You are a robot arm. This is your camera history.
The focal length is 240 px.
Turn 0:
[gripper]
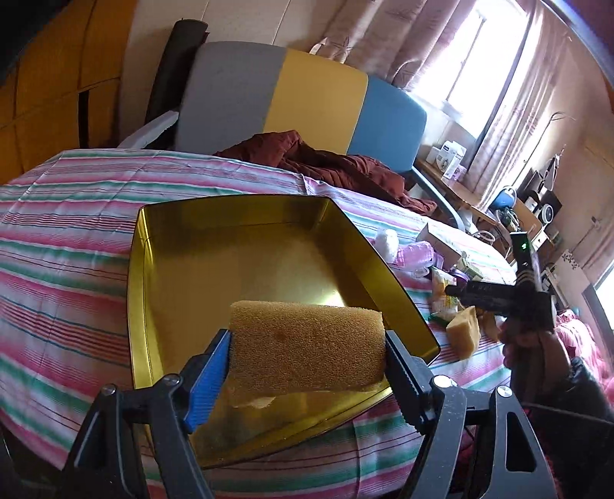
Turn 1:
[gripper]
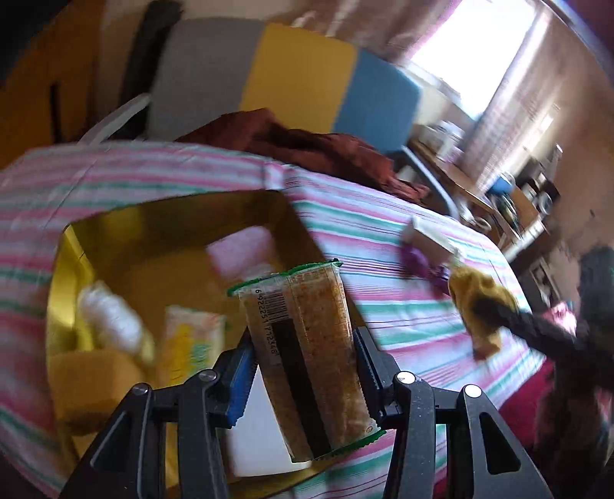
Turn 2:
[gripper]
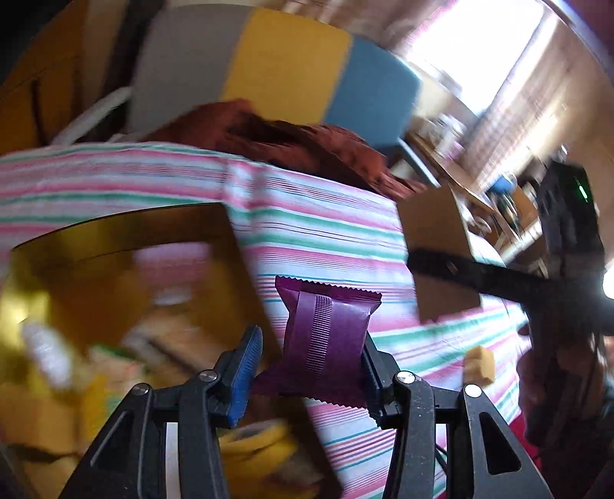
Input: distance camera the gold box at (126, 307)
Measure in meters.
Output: 0.173
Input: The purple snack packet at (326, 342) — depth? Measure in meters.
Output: 0.092
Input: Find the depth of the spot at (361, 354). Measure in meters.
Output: 0.091
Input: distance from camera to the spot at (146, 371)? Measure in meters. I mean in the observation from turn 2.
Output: 0.144
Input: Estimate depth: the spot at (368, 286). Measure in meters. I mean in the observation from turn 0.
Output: 0.304
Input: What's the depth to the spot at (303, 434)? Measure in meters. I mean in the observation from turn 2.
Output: 0.138
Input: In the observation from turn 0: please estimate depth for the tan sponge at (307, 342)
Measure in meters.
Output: 0.105
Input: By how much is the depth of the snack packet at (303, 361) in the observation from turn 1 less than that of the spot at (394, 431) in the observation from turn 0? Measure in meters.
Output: 0.093
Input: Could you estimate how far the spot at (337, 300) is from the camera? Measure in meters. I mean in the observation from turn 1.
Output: 0.101
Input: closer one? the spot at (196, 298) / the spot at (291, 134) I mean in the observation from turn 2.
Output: spot at (196, 298)
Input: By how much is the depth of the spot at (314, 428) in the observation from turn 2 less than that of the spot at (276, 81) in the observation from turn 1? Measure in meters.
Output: 0.516
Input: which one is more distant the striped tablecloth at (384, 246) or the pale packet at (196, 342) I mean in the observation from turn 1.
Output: striped tablecloth
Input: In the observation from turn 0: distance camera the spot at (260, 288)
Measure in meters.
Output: 0.264
